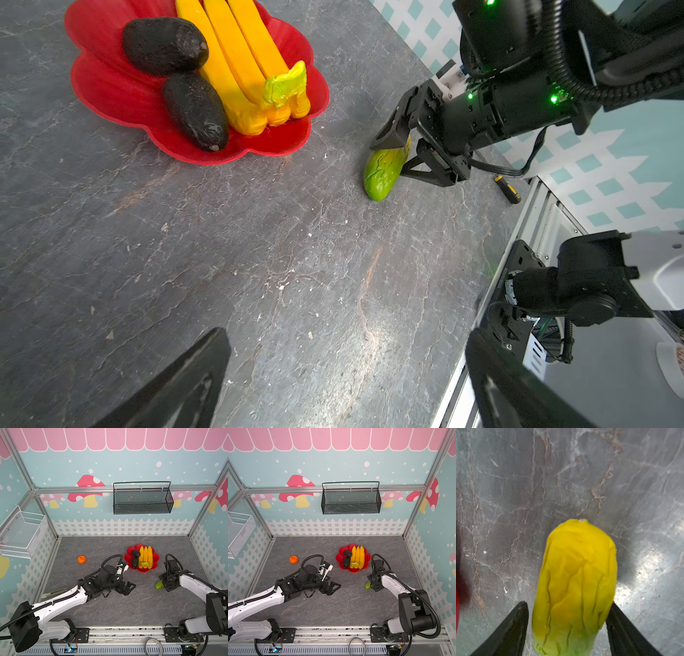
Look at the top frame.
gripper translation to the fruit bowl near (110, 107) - left 21.0 cm; up 6.6 cm; forward 17.3 cm
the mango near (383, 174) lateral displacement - right 5.6 cm
